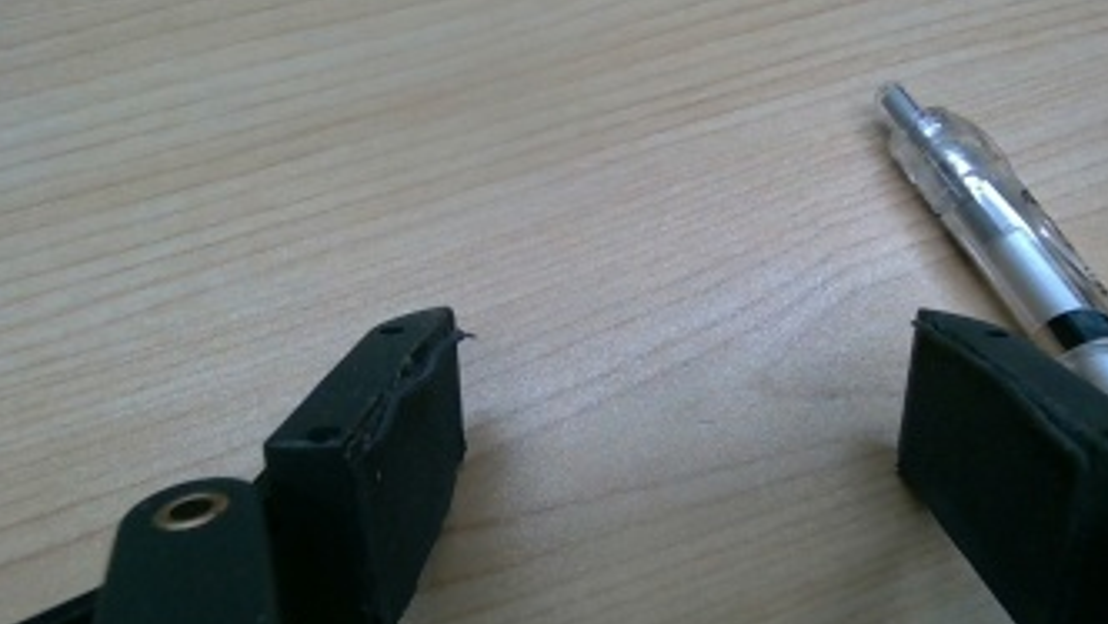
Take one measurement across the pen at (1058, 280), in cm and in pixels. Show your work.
Physical size ≈ 1.4 cm
Edge pixels: (1015, 314), (1084, 261)
Apparent size = √((1084 - 1015)² + (314 - 261)²) = 87 px
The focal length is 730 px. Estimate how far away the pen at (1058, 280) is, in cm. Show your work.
Distance from the camera = focal length × physical size / apparent size = 730 × 1.4 / 87 = 11.7 cm
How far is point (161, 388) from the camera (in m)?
0.111
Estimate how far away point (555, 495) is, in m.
0.103
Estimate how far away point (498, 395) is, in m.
0.111
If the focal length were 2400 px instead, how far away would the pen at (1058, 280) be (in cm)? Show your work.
Distance from the camera = focal length × physical size / apparent size = 2400 × 1.4 / 87 = 38.6 cm
